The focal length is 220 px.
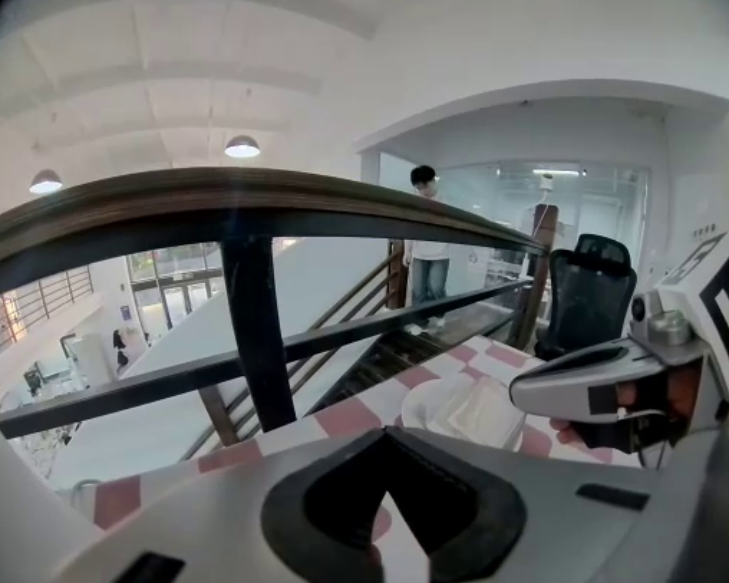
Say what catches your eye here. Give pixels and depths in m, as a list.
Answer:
- dish [469,409]: 0.150 m

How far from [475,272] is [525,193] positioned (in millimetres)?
1555

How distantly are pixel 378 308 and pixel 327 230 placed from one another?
83.22 inches

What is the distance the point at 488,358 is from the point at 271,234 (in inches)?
16.76

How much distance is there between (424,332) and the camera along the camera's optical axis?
220.8cm

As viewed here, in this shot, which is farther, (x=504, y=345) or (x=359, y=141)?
(x=359, y=141)

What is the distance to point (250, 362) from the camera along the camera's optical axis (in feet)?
0.86

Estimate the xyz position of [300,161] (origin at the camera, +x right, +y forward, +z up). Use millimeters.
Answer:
(-1226, 3853, 2494)

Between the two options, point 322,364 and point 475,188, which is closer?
point 322,364

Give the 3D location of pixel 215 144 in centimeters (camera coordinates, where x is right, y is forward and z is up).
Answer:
(-332.6, 399.3, 336.8)

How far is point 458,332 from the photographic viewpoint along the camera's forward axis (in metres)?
2.19

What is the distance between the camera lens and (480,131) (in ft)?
8.43

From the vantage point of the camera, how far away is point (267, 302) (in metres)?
0.27

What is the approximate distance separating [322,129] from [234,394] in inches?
149.21

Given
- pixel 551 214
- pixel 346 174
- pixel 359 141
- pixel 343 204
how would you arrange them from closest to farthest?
pixel 343 204, pixel 551 214, pixel 359 141, pixel 346 174

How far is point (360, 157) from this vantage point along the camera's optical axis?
2862 mm

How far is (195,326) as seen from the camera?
1.42m

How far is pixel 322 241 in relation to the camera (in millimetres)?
1890
